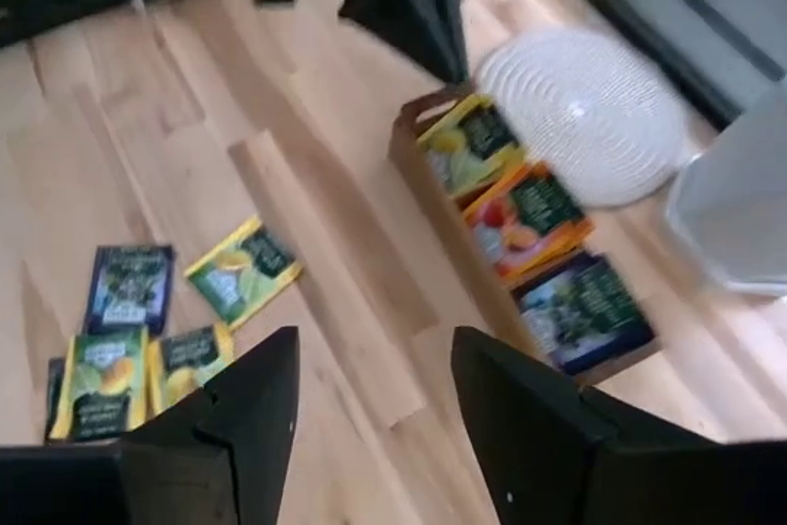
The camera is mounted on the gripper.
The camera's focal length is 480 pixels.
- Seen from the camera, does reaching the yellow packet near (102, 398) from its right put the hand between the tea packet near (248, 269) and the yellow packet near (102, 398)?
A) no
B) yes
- B
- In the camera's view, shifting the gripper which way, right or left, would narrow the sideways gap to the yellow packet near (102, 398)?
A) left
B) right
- A
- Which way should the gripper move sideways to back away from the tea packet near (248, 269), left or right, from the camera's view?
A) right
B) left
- A
